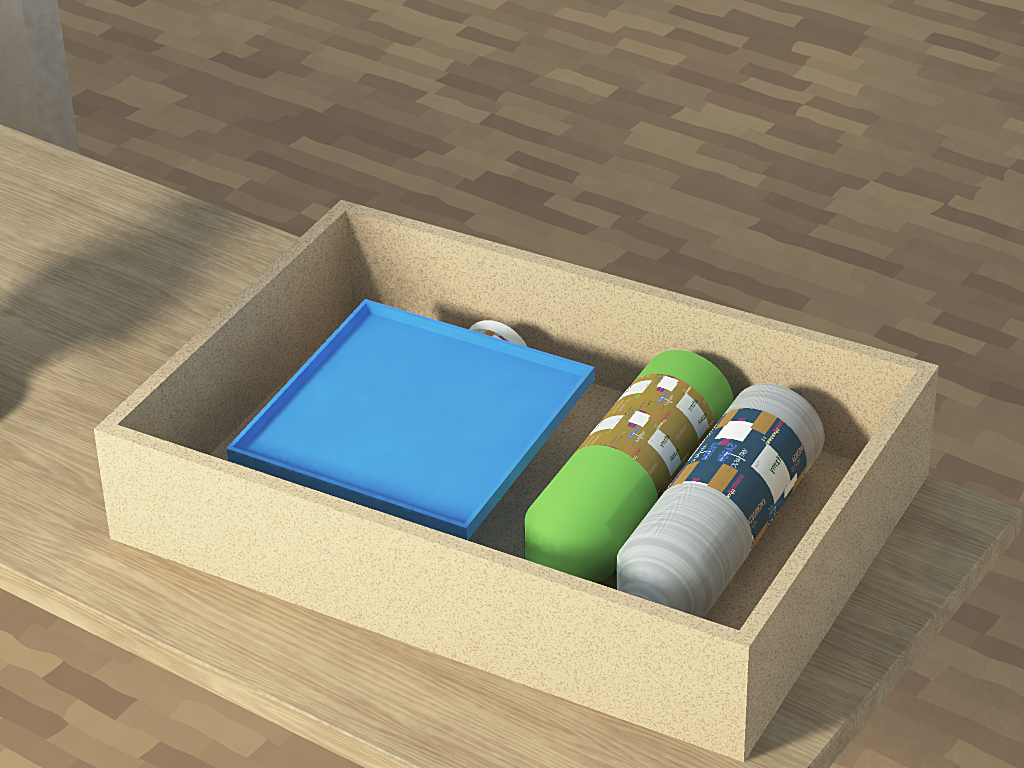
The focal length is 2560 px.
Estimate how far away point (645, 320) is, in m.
2.309
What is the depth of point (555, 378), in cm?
225.9
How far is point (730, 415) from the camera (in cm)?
220.5
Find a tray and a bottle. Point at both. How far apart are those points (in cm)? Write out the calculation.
Tray: pixel (413, 417), depth ≈ 222.8 cm
Bottle: pixel (625, 465), depth ≈ 214.7 cm
Offset in the image plane ≈ 18.5 cm
Depth offset = 222.8 - 214.7 = 8.1 cm
Total distance = √(offset in the image plane² + depth offset²) = √(18.5² + 8.1²) = 20.2 cm
